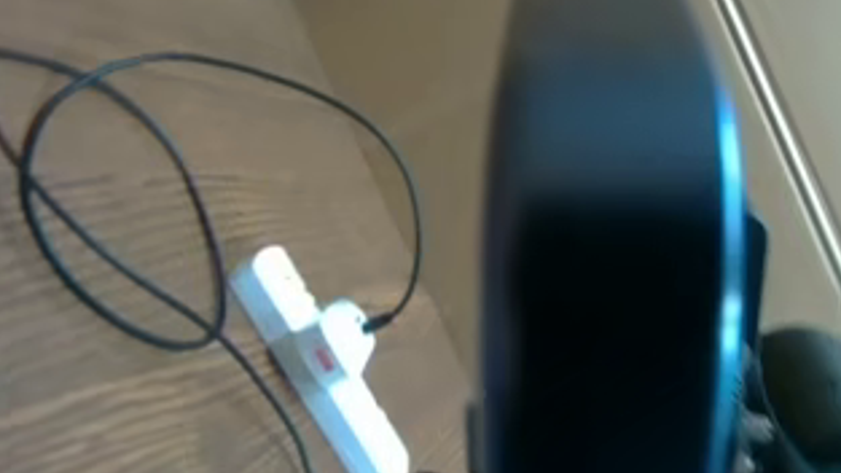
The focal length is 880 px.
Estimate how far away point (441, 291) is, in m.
1.039
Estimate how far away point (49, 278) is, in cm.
44.7
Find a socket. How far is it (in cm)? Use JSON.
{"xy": [318, 369], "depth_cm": 61.7}
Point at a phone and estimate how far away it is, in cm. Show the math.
Position in the image: (608, 283)
Edge pixels: (482, 323), (739, 329)
Size in the image = √((739 − 482)² + (329 − 323)²) = 257 px
Actual size ≈ 1.3 cm
Distance from the camera = focal length × actual size ÷ size in the image = 880 × 1.3 ÷ 257 = 4.5 cm
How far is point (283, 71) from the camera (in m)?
0.885
